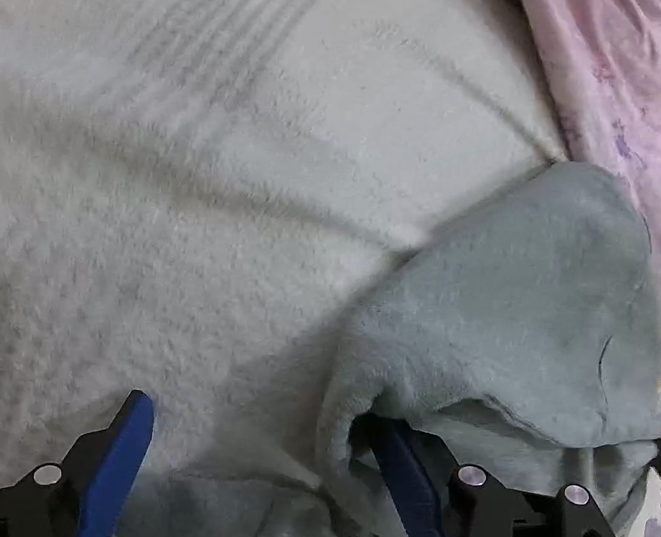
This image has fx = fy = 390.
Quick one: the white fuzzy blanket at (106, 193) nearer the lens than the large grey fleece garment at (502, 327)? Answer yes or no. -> Yes
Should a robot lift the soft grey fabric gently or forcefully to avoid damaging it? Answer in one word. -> Gently
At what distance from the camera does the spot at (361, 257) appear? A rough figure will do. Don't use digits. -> Fourteen centimetres
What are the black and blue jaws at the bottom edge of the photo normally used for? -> Gripping and holding things
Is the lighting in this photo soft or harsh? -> The lighting is soft, with gentle shadows along the folds.
